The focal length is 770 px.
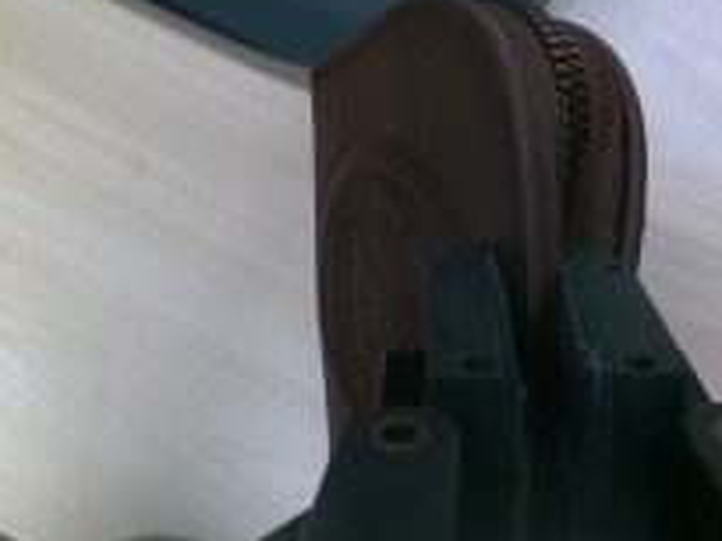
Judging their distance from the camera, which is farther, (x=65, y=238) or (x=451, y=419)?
(x=65, y=238)

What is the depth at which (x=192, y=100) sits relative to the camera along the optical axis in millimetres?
262

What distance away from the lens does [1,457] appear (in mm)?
301

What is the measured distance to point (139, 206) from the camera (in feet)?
0.895

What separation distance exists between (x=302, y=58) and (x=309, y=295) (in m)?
0.077

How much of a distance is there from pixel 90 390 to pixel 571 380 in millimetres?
239

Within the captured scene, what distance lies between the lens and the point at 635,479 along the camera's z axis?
77mm

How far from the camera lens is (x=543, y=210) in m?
0.100

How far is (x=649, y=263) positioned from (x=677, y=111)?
48 mm

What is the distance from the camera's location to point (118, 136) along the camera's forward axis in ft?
0.888

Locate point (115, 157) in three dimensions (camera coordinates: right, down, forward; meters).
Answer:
(-0.082, -0.038, 0.272)

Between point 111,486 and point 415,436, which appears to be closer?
point 415,436

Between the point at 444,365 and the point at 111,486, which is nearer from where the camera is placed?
the point at 444,365

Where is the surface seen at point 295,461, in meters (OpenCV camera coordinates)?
(-0.022, 0.067, 0.275)

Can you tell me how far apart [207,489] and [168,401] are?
0.115 feet

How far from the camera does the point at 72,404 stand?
0.291 metres

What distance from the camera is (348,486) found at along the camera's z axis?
0.064 m

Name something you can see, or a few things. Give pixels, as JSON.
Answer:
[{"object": "pouch", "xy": [451, 196]}]
